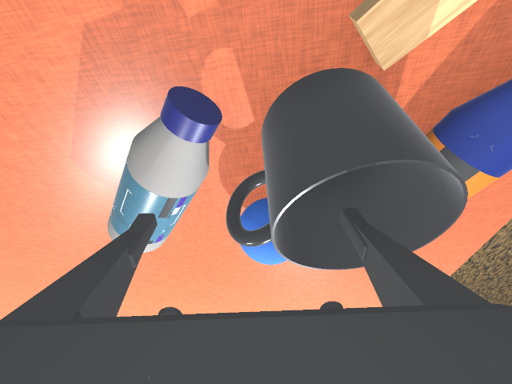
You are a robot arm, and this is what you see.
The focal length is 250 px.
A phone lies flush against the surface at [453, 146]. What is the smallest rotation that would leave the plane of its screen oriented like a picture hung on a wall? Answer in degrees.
22°
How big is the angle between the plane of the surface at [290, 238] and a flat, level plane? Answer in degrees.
90°
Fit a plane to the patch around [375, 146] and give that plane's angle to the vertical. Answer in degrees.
0°
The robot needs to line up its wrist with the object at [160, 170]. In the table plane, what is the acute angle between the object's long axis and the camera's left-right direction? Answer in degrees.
58°
